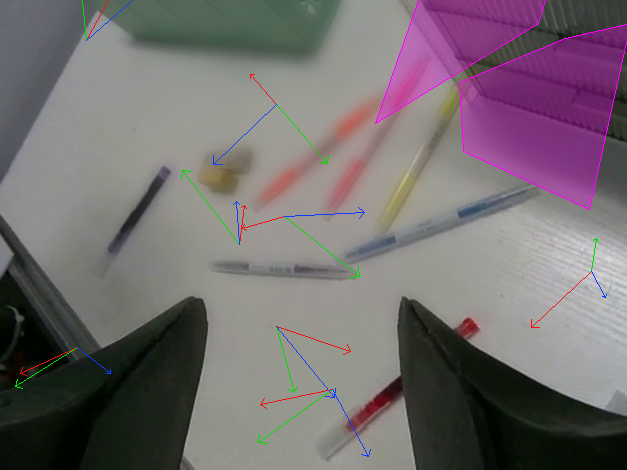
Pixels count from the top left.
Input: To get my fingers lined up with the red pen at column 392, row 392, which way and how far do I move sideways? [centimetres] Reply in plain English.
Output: In the left-right direction, the red pen at column 392, row 392 is displaced from the claw by 5.1 cm to the right.
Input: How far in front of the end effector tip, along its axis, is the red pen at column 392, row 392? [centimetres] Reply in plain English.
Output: The approach-axis offset between the TCP and the red pen at column 392, row 392 is 6.9 cm.
